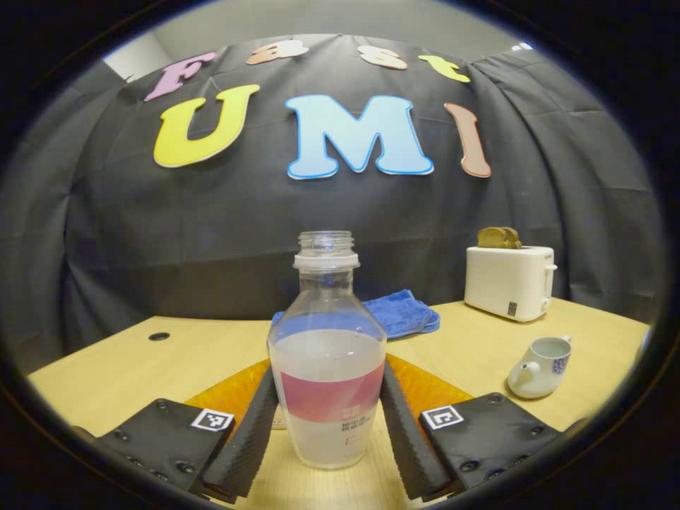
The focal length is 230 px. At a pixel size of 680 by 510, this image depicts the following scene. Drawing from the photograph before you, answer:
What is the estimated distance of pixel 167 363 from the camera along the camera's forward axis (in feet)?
0.903

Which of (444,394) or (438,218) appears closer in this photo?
(444,394)

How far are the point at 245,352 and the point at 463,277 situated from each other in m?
0.579

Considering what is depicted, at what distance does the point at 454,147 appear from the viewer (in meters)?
0.545

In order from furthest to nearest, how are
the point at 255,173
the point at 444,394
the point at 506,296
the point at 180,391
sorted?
the point at 255,173 > the point at 506,296 > the point at 180,391 > the point at 444,394

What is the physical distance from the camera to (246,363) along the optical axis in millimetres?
318

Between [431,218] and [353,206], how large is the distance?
0.206 m

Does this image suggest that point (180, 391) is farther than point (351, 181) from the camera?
No

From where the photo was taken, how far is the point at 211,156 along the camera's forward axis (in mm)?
480

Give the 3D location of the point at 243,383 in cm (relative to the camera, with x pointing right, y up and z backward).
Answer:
(-4.9, -7.7, -9.3)

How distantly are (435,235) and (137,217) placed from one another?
33.20 inches

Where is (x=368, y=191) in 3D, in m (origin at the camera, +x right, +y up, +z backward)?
(0.070, 0.171, -0.516)

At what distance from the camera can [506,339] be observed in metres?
0.292

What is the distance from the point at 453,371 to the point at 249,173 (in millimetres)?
614

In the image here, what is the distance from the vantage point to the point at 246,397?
0.266ft

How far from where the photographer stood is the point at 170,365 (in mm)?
273

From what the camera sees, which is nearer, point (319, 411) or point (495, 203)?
point (319, 411)

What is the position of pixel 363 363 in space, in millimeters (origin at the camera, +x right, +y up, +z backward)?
(12, -55, -91)

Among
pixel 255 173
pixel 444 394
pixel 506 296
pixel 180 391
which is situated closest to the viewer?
pixel 444 394

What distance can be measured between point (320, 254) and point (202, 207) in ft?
1.724

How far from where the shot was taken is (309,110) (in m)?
0.489

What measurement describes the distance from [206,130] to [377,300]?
714 mm

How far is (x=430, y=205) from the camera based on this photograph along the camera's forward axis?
1.767ft
